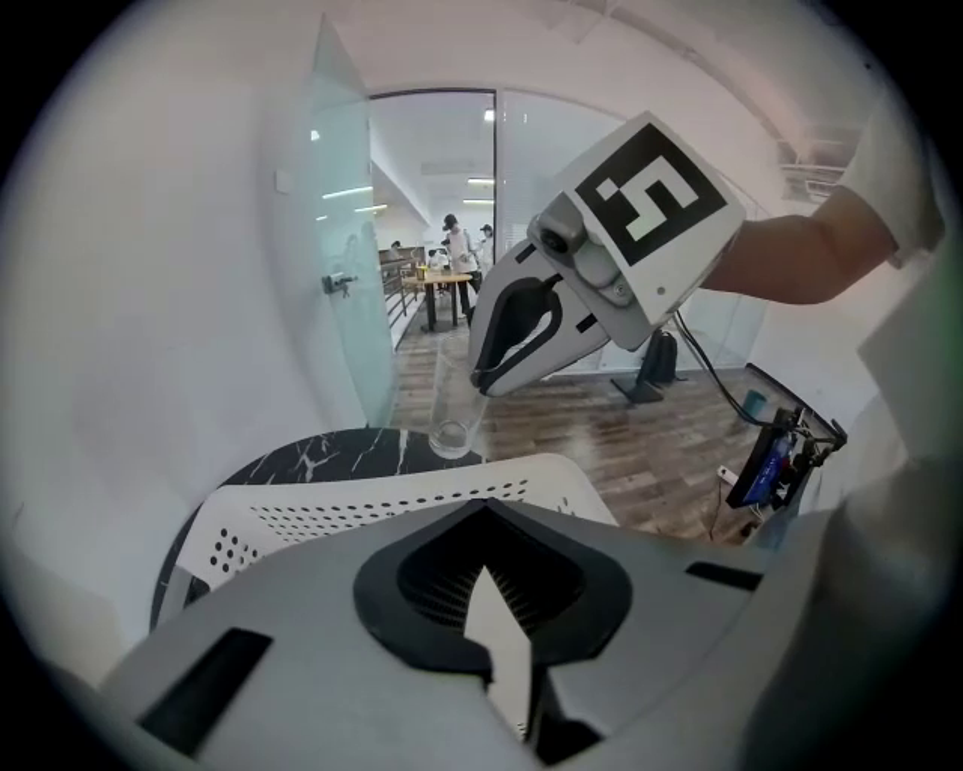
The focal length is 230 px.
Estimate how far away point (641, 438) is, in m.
1.393
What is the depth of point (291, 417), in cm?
68.7
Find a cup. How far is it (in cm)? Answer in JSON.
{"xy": [459, 405], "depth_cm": 19.3}
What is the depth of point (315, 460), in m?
0.420
